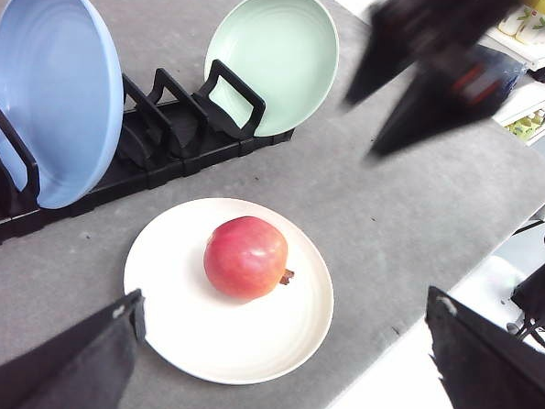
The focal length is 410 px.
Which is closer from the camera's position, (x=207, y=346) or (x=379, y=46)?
(x=379, y=46)

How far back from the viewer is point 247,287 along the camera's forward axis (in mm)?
377

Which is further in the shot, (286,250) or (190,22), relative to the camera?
(190,22)

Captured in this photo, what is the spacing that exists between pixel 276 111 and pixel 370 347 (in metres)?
0.324

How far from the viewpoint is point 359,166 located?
63.9 cm

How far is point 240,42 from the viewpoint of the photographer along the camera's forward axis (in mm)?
611

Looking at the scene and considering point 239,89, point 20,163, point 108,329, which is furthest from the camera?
point 239,89

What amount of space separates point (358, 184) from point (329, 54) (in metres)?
0.187

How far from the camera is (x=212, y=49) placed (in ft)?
1.988

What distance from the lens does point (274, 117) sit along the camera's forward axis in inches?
22.34

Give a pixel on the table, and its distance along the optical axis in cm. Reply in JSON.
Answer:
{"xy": [386, 220], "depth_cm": 57.2}

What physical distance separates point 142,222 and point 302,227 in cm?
18.8

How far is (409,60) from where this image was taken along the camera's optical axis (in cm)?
26.0

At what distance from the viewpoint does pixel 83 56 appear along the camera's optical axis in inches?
14.80

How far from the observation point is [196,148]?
0.505 m

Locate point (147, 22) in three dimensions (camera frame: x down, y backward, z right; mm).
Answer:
(-315, -728, -215)

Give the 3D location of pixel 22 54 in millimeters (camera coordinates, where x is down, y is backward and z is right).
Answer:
(-149, -423, -249)

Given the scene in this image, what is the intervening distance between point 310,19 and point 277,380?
1.483 ft
